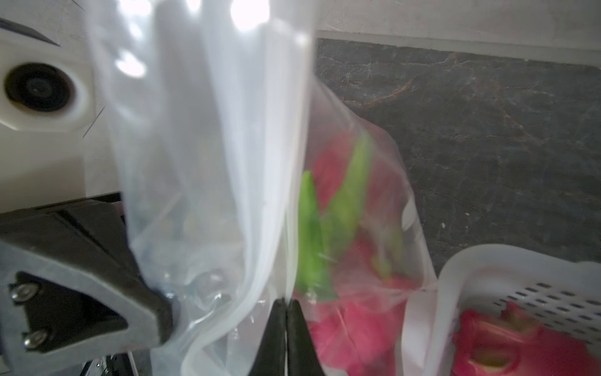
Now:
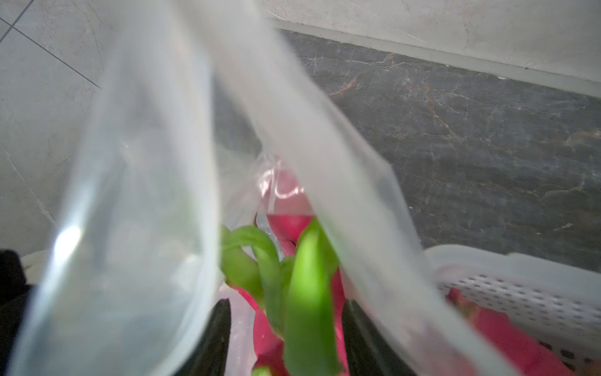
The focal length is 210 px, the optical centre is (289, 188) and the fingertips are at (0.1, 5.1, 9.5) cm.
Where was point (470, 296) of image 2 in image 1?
[534, 315]
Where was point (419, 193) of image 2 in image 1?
[479, 199]
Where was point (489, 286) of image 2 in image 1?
[556, 302]
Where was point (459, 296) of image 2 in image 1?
[516, 310]
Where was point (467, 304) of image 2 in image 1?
[525, 318]
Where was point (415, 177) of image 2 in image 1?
[475, 182]
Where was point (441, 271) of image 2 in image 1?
[488, 274]
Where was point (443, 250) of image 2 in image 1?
[491, 250]
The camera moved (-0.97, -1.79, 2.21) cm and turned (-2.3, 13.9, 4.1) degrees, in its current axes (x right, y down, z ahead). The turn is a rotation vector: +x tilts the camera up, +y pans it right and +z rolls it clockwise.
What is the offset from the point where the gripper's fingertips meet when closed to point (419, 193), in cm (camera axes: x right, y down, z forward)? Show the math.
Same point in image 1: (479, 199)
Lens distortion: small
Corrected for the turn = (479, 199) rotated by (2.3, -13.9, -4.1) degrees = (402, 180)
Disparity in x = 402 - 419 = -17 px
Pixels from centre = 402 - 289 = 113 px
Depth = (focal length · move right - pixels from centre · move ahead) / disparity = (210 · (-0.97) - 113 · 2.21) / (-17) = (-203.7 - 249.73) / (-17) = -453.43 / (-17) = 26.7 cm
Right of the camera = (x - centre x) · depth / focal length = (419 - 289) · 26.7 / 210 = 16.5 cm
Down from the camera = (y - centre y) · depth / focal length = (193 - 188) · 26.7 / 210 = 0.6 cm
Offset = (right, down, depth) - fingertips = (16.5, 0.6, 26.7) - (0.1, 5.1, 9.5) = (16.4, -4.5, 17.2) cm
Between the fingers? no
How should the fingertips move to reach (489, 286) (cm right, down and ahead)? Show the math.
Same point in image 1: (556, 302)
Lens distortion: small
Corrected for the turn = (556, 302) rotated by (2.3, -13.9, -4.1) degrees = (455, 255)
Disparity in x = 455 - 489 = -34 px
Pixels from centre = 455 - 289 = 166 px
Depth = (focal length · move right - pixels from centre · move ahead) / disparity = (210 · (-0.97) - 166 · 2.21) / (-34) = (-203.7 - 366.86) / (-34) = -570.56 / (-34) = 16.8 cm
Right of the camera ≈ 16.0 cm
Down from the camera ≈ 7.3 cm
Offset = (right, down, depth) - fingertips = (16.0, 7.3, 16.8) - (0.1, 5.1, 9.5) = (15.9, 2.2, 7.3) cm
Between the fingers? no
